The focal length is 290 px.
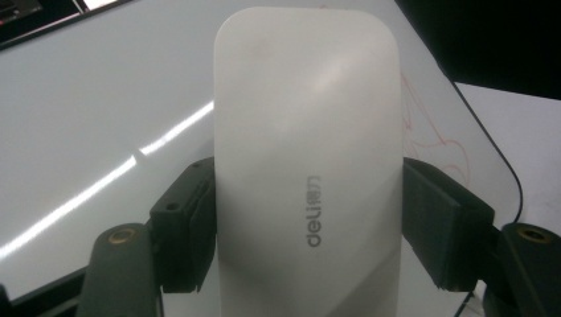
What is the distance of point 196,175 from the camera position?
8.6 cm

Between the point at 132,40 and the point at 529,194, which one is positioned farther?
the point at 529,194

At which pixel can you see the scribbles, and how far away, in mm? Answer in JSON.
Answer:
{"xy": [429, 132], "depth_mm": 227}

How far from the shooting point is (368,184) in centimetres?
9.1

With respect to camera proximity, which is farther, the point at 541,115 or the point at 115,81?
the point at 541,115

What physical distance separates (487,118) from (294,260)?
0.406m

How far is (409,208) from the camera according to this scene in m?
0.089

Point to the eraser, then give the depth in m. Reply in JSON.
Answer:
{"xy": [307, 164], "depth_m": 0.088}

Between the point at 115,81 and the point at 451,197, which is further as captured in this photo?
the point at 115,81

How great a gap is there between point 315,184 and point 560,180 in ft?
1.129

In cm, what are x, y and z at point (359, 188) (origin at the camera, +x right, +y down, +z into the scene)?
(2.5, 0.9, 9.0)

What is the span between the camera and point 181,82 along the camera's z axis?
0.593 ft

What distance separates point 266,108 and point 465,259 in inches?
2.60

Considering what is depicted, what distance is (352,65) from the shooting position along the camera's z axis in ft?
0.298

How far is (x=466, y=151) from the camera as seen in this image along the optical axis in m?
0.238

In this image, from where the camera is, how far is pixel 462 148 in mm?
238

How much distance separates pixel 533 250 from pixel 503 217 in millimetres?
231

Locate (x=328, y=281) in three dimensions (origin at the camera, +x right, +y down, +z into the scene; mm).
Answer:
(15, 38, 89)

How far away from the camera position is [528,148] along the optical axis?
329mm
